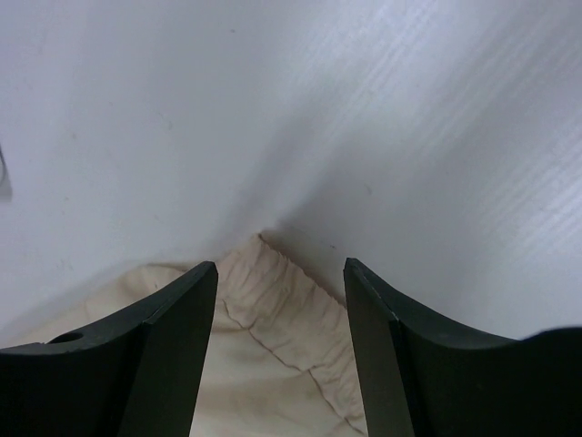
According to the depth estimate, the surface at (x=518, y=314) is 17.5 cm from the camera.
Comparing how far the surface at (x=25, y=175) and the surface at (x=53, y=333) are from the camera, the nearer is the surface at (x=25, y=175).
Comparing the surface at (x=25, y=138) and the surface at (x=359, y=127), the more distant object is the surface at (x=25, y=138).
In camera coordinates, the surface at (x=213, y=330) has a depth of 22.7 cm.
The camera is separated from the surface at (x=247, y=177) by 19.6 cm.
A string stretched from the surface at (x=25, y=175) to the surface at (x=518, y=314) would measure 32.0 cm.
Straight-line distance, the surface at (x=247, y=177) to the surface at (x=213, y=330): 10.1 cm.
